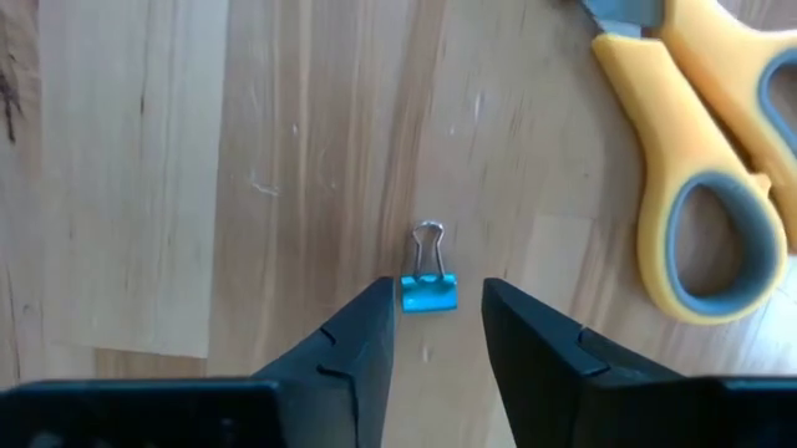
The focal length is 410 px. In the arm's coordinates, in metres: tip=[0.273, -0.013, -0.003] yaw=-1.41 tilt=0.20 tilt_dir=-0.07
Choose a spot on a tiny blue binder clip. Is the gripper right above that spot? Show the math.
Tiny blue binder clip: at (427, 290)
Spot straight below the gripper: (445, 291)
Gap right in the picture: about -0.004 m
Gap up in the picture: about 0.001 m
Picture right, in the arm's axes = (cos(yaw), sin(yaw)) = (cos(-1.41), sin(-1.41)) = (0.160, -0.987)
Picture up, in the arm's axes = (-sin(yaw), cos(yaw)) = (0.987, 0.160)
Move = gap right * picture right + gap up * picture up = -0.004 * (0.160, -0.987) + 0.001 * (0.987, 0.160) = (0.000, 0.004) m
New position = tip + move = (0.273, -0.013) + (0.000, 0.004) = (0.273, -0.009) m
Distance to move = sqrt(0.000^2 + 0.004^2) = 0.004 m
Lined up (within 0.02 m)? 0.004 < 0.02, so yes
